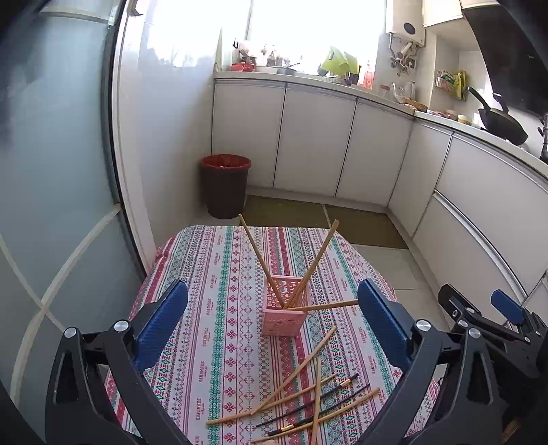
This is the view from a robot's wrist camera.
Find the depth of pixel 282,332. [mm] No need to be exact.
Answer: 357 millimetres
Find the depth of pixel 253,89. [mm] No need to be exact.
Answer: 991 millimetres
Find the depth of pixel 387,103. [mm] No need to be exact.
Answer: 956 millimetres
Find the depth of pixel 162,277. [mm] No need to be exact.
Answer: 439 millimetres
